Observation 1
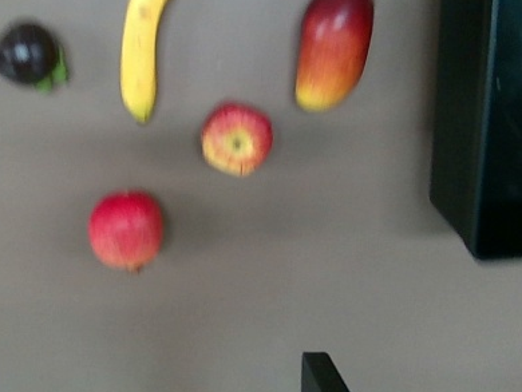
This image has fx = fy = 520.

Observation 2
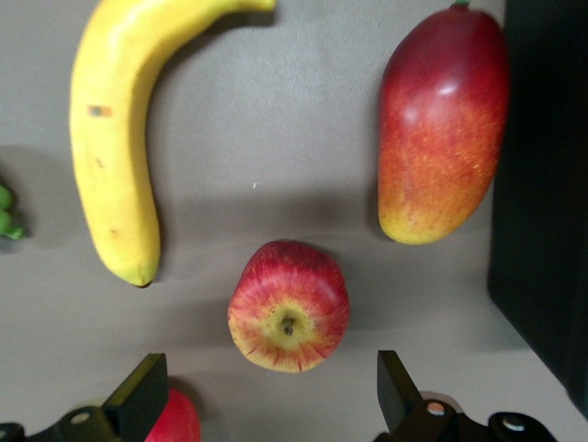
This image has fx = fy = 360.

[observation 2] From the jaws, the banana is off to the left as seen in the photo.
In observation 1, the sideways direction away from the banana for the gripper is right.
